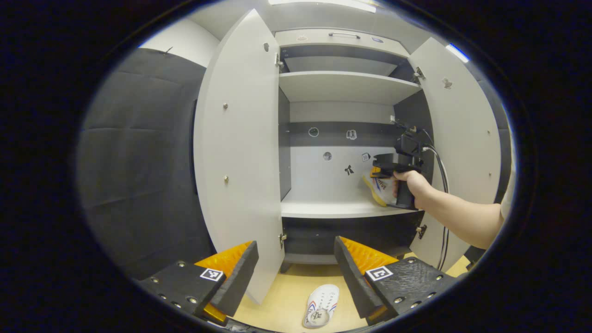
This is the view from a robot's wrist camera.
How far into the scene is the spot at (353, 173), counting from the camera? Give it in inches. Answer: Roughly 21.3 inches.
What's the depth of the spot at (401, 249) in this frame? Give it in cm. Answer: It's about 34.8 centimetres away.
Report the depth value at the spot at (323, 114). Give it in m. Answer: 0.528 metres, roughly.
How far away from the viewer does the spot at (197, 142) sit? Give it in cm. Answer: 12.2 centimetres.
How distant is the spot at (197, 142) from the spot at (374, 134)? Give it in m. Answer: The distance is about 0.568 metres.
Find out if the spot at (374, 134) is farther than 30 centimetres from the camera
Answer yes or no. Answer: yes
